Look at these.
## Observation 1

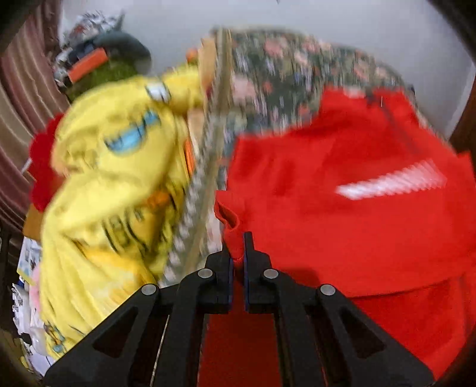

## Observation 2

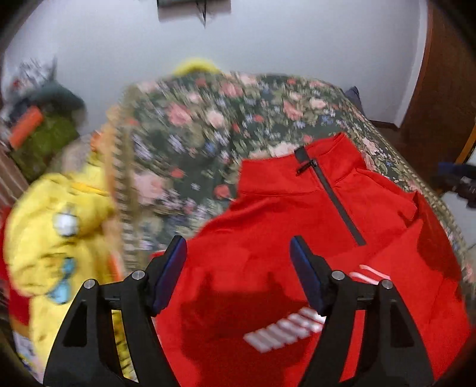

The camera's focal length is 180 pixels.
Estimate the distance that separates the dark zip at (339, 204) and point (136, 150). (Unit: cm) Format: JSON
{"value_cm": 30.5}
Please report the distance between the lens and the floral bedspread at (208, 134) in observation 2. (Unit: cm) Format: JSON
{"value_cm": 30.4}
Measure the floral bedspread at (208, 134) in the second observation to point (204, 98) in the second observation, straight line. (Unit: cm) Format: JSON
{"value_cm": 8.8}
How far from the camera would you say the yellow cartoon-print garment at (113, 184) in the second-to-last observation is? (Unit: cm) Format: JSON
{"value_cm": 16.5}
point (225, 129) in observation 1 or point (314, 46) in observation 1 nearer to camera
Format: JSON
{"value": "point (225, 129) in observation 1"}
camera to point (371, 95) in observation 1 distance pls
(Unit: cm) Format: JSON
{"value_cm": 24.4}
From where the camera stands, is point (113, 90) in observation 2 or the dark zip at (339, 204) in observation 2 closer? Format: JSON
{"value": "dark zip at (339, 204) in observation 2"}
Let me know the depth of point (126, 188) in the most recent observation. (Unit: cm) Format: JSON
{"value_cm": 23.9}
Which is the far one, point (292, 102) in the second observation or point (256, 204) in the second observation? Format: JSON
{"value": "point (292, 102) in the second observation"}
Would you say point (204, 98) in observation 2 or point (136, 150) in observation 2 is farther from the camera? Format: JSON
{"value": "point (204, 98) in observation 2"}
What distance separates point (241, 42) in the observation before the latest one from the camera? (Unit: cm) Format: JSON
{"value_cm": 28.1}
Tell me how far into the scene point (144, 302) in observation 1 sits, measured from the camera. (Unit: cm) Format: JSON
{"value_cm": 5.7}
